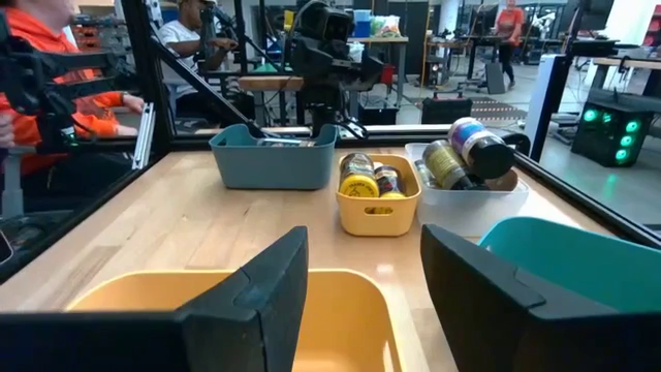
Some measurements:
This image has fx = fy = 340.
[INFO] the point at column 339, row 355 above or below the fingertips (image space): Below.
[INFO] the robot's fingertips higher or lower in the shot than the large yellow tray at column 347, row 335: Higher.
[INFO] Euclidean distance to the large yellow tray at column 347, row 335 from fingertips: 7.1 inches.
